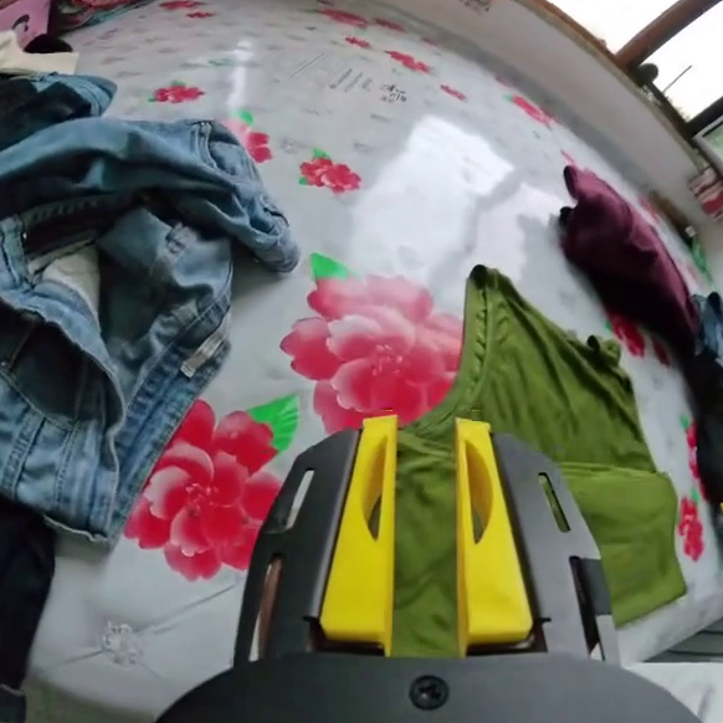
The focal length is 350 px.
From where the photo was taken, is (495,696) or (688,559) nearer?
(495,696)

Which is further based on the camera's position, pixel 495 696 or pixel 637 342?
pixel 637 342

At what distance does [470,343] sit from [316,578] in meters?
0.341

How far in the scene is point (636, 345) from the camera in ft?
1.798

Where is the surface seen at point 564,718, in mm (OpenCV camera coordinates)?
(28, 53, 28)

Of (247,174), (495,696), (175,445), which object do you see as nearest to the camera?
(495,696)

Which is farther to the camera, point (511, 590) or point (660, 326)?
point (660, 326)

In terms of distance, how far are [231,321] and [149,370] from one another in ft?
0.279

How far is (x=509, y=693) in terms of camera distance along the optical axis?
0.034m

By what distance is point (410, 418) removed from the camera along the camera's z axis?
0.311m

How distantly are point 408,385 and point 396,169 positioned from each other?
360 millimetres

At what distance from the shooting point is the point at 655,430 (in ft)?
1.511

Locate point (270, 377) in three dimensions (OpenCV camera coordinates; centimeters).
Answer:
(-7.6, 1.1, 29.0)

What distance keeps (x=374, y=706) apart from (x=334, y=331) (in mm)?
305

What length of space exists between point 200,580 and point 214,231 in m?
0.263

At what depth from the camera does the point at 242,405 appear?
0.897 feet

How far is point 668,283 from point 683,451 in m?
0.344

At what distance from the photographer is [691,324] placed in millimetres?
554

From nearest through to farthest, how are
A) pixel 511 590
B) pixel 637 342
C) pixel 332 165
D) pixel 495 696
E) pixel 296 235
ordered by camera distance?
pixel 495 696
pixel 511 590
pixel 296 235
pixel 332 165
pixel 637 342

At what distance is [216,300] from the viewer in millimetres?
260

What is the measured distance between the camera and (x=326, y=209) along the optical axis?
0.405m

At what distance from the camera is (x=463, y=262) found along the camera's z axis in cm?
44.4

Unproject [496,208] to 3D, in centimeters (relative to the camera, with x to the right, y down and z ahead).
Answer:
(21.9, -27.3, 55.3)
